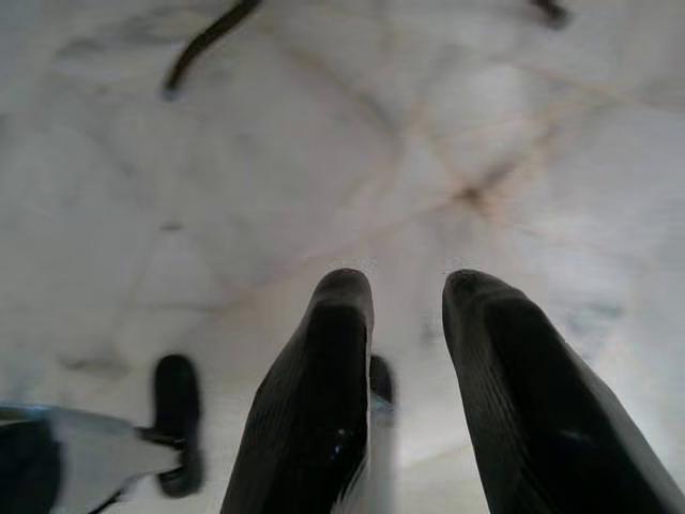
point (117, 184) distance from lens (cm): 77.6
depth reading for point (95, 140) (cm): 79.3
measured depth of point (430, 241) (cm): 63.3
depth to point (551, 139) (cm): 66.1
true distance point (549, 70) to point (551, 139) (cm): 13.3
depth gap point (17, 226) vs point (376, 198) (cm): 12.6
